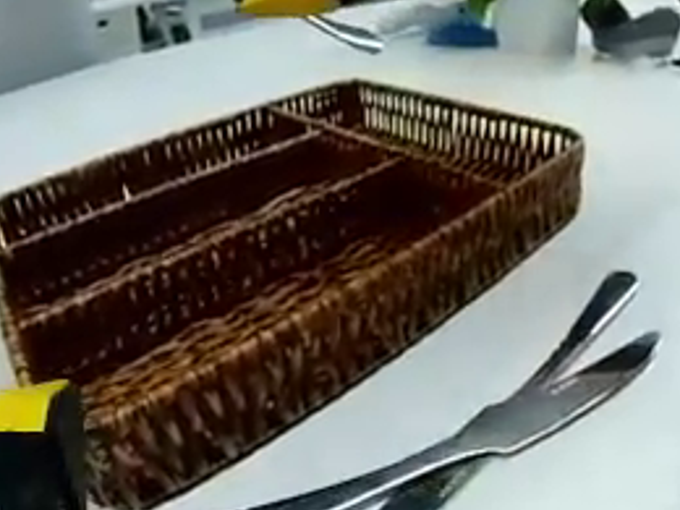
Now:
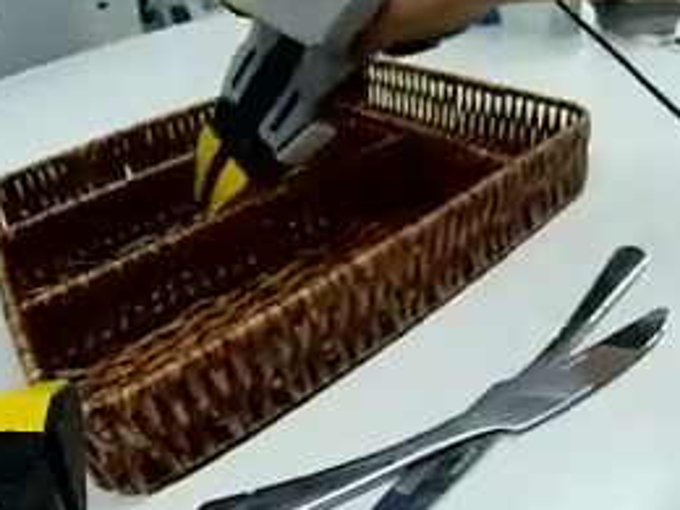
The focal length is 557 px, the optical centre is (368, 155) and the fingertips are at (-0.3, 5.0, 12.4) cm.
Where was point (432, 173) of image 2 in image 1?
[426, 199]
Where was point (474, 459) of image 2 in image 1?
[464, 480]
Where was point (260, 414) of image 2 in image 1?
[253, 435]
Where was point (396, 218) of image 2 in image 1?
[389, 242]
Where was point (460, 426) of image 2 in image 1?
[450, 449]
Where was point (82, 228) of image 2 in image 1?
[79, 249]
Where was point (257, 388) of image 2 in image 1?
[250, 410]
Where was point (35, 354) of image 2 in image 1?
[32, 373]
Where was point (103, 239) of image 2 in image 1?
[100, 260]
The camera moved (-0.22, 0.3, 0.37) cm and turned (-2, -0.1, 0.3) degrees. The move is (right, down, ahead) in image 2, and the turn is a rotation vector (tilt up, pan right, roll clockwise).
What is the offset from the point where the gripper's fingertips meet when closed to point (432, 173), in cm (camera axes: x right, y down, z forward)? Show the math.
Match in image 1: (426, 199)
Lens distortion: small
Without the rotation = (426, 199) rotated by (2, 0.1, -0.3) degrees = (427, 179)
Parallax in y = 179 - 173 = 6 px, too small to triangulate
Estimated depth ~ 34.5 cm
Right of the camera = (x - centre x) * depth / focal length = (432 - 368) * 34.5 / 557 = 4.0 cm
Down from the camera = (y - centre y) * depth / focal length = (173 - 155) * 34.5 / 557 = 1.1 cm
Offset = (right, down, depth) - fingertips = (4.0, 1.1, 34.5) - (-0.3, 5.0, 12.4) = (4.3, -3.9, 22.1) cm
Would the fingertips close on that exact spot? no
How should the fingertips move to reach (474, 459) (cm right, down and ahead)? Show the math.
Match in image 1: (464, 480)
Lens distortion: too large to triangulate
Estimated depth ~ 18.6 cm
Right of the camera ~ 4.0 cm
Down from the camera ~ 11.5 cm
Offset = (right, down, depth) - fingertips = (4.0, 11.5, 18.6) - (-0.3, 5.0, 12.4) = (4.3, 6.5, 6.2) cm
Would the fingertips close on that exact spot? no
